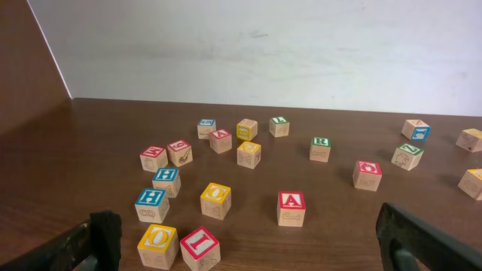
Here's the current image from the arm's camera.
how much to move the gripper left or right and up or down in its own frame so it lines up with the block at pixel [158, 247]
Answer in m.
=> 0.08 left / 0.13 down
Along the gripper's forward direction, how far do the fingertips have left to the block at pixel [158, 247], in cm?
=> 10
